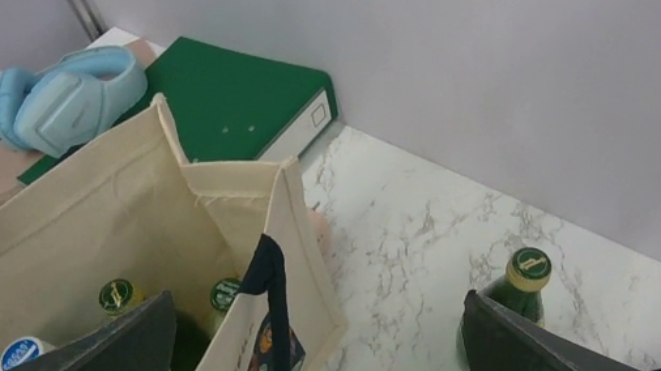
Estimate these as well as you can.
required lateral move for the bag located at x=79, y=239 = Left.
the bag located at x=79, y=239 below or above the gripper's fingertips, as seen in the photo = Above.
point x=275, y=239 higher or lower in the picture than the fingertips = Higher.
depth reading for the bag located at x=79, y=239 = 36.5 cm.
